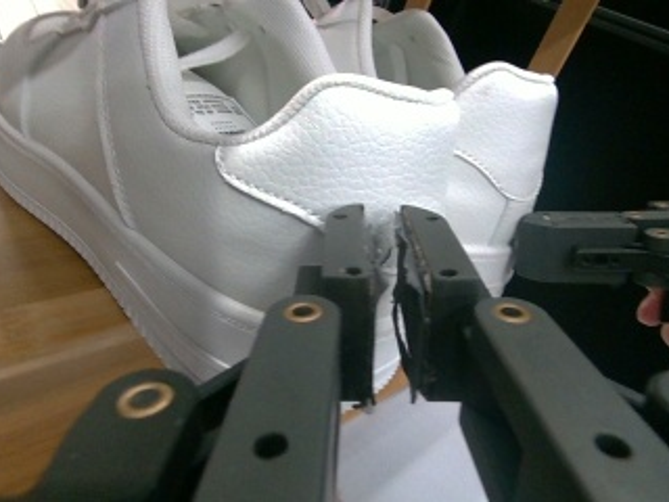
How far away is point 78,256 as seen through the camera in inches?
7.07

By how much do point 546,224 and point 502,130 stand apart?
4.0cm

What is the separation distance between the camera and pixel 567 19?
0.309 m

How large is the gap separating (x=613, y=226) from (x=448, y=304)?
0.392ft

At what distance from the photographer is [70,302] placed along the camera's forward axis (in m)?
0.160

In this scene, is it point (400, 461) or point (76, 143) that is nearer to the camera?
point (76, 143)

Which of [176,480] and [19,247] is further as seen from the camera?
[19,247]

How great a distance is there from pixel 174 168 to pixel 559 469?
0.116 m

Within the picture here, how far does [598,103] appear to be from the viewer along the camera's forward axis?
1.078 metres

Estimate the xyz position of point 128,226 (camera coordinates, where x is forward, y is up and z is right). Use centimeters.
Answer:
(14.6, 0.8, -6.5)

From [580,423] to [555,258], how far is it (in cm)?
13.3

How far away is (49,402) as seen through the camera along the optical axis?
14.0cm

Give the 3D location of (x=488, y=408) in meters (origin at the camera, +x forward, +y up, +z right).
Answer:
(0.073, -0.026, 0.025)

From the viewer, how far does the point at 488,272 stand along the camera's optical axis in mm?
176

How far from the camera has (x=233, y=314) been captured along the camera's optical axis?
13.2 centimetres

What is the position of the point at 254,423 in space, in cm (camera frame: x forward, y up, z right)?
(5.5, -2.1, -1.0)

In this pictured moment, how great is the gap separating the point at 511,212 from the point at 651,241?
0.050 metres

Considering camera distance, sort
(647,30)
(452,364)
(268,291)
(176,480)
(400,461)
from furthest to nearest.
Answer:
(647,30) → (400,461) → (268,291) → (452,364) → (176,480)

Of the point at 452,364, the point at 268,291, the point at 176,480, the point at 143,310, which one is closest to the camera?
the point at 176,480

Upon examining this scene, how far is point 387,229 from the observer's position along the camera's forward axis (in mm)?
127

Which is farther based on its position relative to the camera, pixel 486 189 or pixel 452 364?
pixel 486 189

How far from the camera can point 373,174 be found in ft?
0.390

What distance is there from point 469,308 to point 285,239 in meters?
0.053
